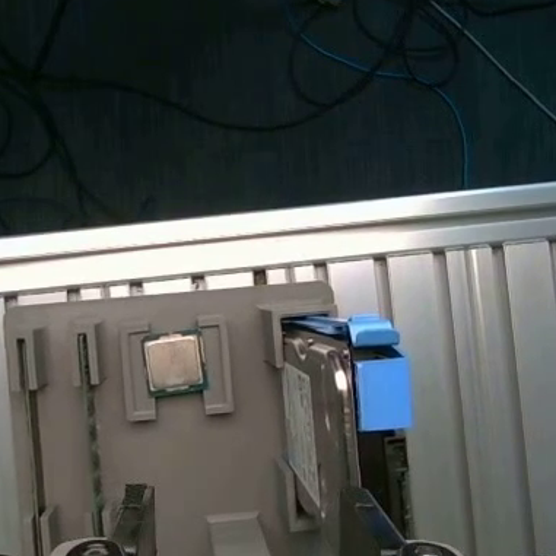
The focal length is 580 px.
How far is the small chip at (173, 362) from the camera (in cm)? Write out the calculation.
Real size ≈ 3.6 cm
Edge pixels: (170, 333), (178, 392)
Size in the image = √((178 − 170)² + (392 − 333)²) = 60 px
Distance = focal length × real size / size in the image = 580 × 3.6 / 60 = 34.8 cm
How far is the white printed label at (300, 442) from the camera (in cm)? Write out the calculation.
Real size ≈ 6.3 cm
Edge pixels: (294, 367), (304, 487)
Size in the image = √((304 − 294)² + (487 − 367)²) = 120 px
Distance = focal length × real size / size in the image = 580 × 6.3 / 120 = 30.4 cm
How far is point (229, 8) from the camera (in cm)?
119.6
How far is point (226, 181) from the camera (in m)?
1.189
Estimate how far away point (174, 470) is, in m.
0.359
